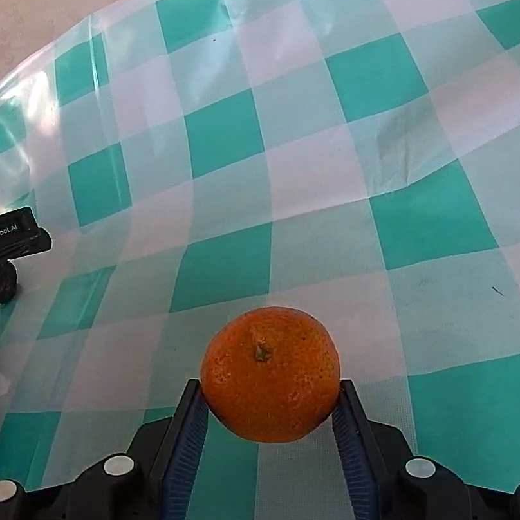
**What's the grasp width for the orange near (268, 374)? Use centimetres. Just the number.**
4.0

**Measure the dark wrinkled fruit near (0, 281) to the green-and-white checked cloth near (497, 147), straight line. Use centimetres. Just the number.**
37.2

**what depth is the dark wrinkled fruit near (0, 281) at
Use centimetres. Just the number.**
28.5

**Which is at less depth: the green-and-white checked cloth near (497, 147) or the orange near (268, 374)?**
orange

